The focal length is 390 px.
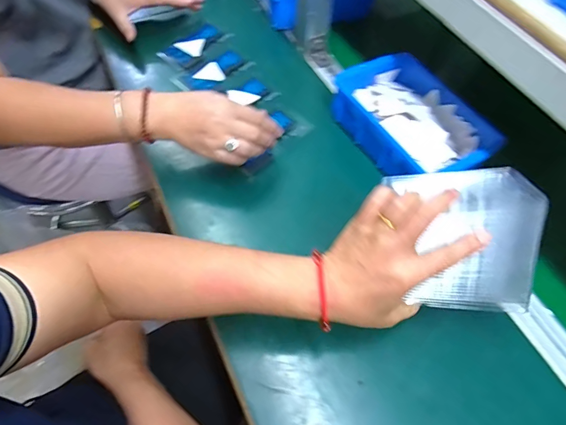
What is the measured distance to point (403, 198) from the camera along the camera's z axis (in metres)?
0.326

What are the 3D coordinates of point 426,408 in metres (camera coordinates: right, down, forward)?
(0.138, 0.189, 0.373)

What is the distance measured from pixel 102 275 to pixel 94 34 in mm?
525

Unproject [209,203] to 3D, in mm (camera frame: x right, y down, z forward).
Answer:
(-103, -12, 546)

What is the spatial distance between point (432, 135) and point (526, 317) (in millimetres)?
240

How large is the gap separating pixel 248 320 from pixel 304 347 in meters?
0.066

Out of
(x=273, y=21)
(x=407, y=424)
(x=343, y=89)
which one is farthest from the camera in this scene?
(x=273, y=21)

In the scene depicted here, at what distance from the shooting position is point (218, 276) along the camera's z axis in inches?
12.92

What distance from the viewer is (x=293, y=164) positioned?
55.2 cm

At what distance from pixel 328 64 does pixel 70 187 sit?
1.739 ft

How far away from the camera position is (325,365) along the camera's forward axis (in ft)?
1.287

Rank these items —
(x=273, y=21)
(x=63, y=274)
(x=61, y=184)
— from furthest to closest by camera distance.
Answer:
(x=61, y=184) → (x=273, y=21) → (x=63, y=274)

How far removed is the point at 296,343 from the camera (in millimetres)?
405

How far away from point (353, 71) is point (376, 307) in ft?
1.122

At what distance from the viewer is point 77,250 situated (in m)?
0.318

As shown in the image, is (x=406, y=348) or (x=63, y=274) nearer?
(x=63, y=274)

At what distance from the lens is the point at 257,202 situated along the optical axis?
559mm

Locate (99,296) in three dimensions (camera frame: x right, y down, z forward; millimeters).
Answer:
(-149, 68, 313)

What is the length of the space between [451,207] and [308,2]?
399 mm

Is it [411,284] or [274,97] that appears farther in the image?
[274,97]

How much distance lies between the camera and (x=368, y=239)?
0.329m

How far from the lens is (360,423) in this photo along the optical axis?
0.367 m

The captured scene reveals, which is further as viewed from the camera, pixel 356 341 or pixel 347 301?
pixel 356 341
